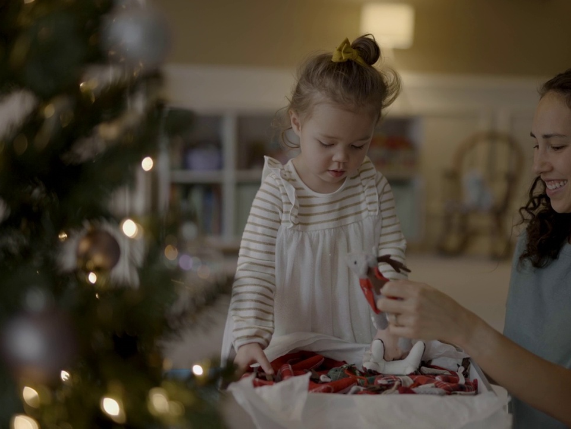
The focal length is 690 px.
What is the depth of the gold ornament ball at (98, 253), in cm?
60.6
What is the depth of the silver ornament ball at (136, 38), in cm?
56.7
